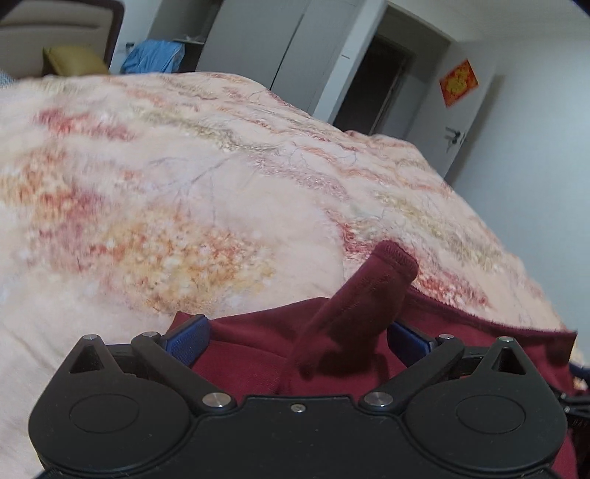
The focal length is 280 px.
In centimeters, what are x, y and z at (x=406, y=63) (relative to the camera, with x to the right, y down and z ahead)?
(159.2, -281.0, 308.4)

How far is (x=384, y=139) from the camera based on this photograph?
4.525 feet

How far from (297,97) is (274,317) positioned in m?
2.69

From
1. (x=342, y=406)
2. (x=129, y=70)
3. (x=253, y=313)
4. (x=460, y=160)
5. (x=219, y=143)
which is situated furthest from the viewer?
(x=460, y=160)

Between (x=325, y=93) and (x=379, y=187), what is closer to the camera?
(x=379, y=187)

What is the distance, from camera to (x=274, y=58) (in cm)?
210.6

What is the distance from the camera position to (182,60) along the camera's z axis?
7.027 ft

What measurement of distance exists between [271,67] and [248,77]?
0.24m

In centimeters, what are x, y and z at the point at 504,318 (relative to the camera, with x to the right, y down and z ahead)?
(28.7, 8.7, 29.6)

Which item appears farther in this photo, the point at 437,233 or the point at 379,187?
the point at 379,187

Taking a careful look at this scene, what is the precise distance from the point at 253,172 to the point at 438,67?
292.7cm

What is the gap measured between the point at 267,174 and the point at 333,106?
97.55 inches

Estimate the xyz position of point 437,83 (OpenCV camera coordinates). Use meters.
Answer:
(1.381, -1.700, 2.067)

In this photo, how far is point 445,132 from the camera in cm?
192.8

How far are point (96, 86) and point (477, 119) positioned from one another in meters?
2.82

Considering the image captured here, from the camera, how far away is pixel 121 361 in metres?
0.08

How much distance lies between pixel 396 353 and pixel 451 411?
77mm

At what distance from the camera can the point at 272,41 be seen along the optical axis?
2007mm

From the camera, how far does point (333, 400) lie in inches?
2.37

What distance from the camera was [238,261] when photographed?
0.20 meters

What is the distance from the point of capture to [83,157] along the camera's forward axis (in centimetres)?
20.7

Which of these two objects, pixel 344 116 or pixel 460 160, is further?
pixel 344 116

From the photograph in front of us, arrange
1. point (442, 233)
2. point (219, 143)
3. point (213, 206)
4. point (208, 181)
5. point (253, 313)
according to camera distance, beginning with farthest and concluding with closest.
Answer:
point (442, 233), point (219, 143), point (208, 181), point (213, 206), point (253, 313)
